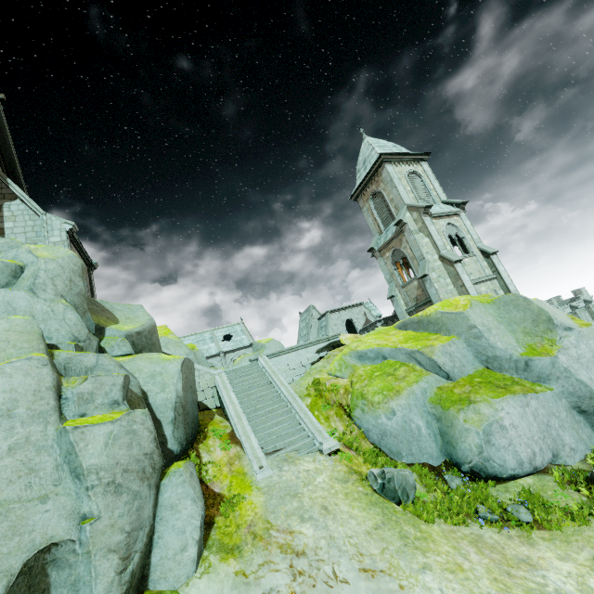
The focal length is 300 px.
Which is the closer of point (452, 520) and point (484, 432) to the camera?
point (452, 520)

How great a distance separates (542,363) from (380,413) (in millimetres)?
7066

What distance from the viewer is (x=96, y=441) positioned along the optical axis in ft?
21.2

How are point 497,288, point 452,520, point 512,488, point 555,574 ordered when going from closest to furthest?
point 555,574, point 452,520, point 512,488, point 497,288

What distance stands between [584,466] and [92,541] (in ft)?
50.5

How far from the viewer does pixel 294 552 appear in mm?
7371

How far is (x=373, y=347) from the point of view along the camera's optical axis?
1591cm

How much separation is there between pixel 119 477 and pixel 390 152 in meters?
28.2

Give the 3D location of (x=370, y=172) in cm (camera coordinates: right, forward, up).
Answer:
(665, 2677, 1125)

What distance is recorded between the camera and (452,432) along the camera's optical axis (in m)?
11.3

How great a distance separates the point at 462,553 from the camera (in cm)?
759

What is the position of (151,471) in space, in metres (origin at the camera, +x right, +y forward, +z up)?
(-3.53, 7.21, -4.25)

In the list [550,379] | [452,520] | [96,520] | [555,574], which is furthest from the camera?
[550,379]

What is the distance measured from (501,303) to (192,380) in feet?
48.8

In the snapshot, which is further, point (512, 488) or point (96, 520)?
point (512, 488)

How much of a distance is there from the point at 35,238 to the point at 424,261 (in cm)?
2424

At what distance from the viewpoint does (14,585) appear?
4.82 m

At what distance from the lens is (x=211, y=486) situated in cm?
982

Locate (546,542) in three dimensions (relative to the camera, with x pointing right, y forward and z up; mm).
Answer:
(6870, 8188, -6767)

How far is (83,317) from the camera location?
34.9 feet

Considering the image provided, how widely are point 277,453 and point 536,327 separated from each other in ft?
41.0

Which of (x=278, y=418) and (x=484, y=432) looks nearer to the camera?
(x=484, y=432)

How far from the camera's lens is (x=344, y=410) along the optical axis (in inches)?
540
